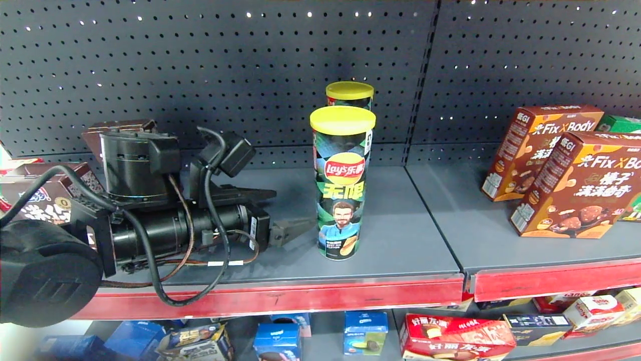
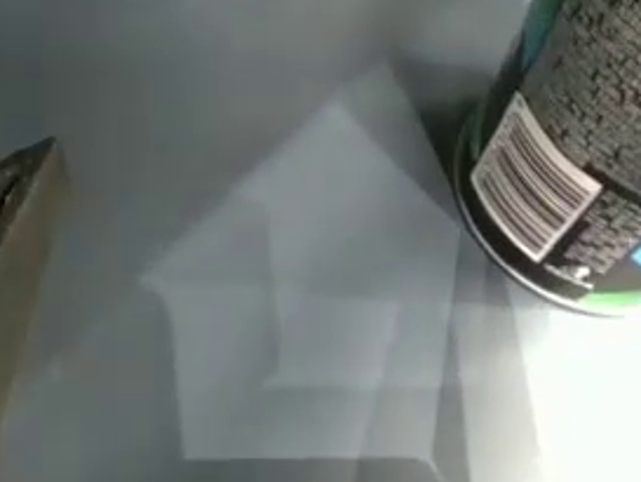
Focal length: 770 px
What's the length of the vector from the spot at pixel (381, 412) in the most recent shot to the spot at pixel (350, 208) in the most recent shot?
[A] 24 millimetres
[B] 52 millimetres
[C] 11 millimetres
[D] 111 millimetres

B

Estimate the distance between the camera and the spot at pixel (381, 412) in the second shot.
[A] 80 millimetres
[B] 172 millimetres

B

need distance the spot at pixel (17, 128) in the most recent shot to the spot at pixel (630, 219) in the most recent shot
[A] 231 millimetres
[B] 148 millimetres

B

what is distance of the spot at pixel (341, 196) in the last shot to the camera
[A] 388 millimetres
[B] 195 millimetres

B

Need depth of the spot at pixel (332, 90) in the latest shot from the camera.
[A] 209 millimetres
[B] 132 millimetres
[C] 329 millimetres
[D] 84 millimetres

A

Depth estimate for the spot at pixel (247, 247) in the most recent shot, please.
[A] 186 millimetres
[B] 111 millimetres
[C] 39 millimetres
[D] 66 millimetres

A

